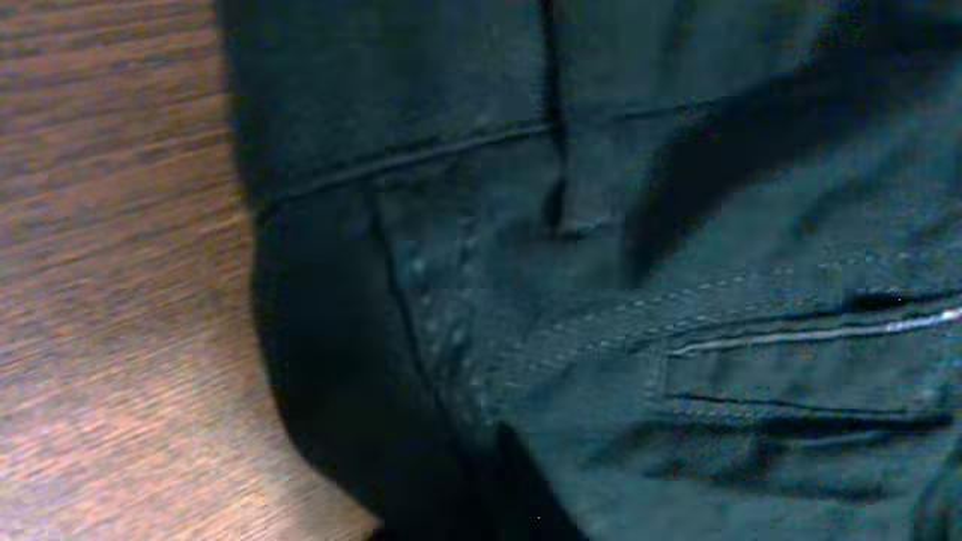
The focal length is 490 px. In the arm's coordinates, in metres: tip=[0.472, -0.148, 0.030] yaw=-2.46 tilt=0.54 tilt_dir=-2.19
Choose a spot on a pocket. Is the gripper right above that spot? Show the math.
Pocket: at (770, 367)
Where the gripper would land: (434, 401)
Error right in the picture ≈ 0.121 m
Error up in the picture ≈ -0.019 m, after correcting for the viewing angle (in raw pixels, the point is above the landing spot)
Picture right, in the arm's axes = (cos(yaw), sin(yaw)) = (cos(-2.46), sin(-2.46)) = (-0.777, -0.630)
Picture up, in the arm's axes = (-sin(yaw), cos(yaw)) = (0.630, -0.777)
Move = error right × picture right + error up × picture up = 0.121 × (-0.777, -0.630) + (-0.019) × (0.630, -0.777) = (-0.106, -0.061) m
Goal = tip + move = (0.472, -0.148) + (-0.106, -0.061) = (0.366, -0.209) m
Distance to move = √((-0.106)² + (-0.061)²) = 0.122 m
Lined up (within 0.02 m)? 0.122 ≥ 0.02, so no
